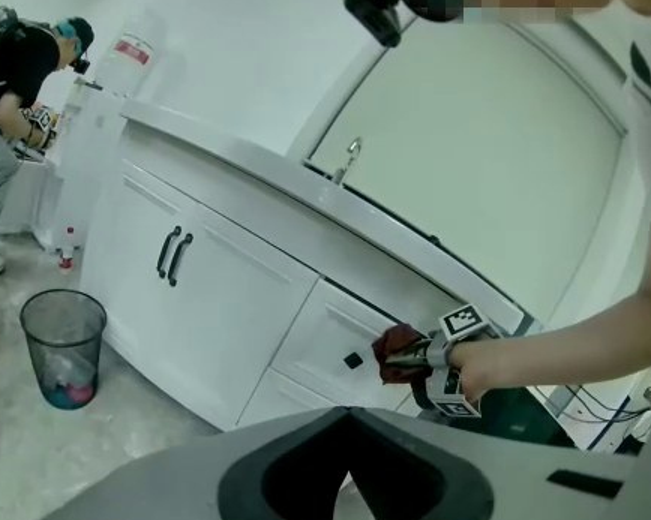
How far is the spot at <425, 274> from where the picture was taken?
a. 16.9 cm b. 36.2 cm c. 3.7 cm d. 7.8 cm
b.

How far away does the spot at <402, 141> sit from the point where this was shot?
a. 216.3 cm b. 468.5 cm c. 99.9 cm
c.

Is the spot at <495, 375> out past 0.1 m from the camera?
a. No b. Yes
b.

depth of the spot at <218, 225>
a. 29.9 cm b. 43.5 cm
b.

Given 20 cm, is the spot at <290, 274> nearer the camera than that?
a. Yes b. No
b.

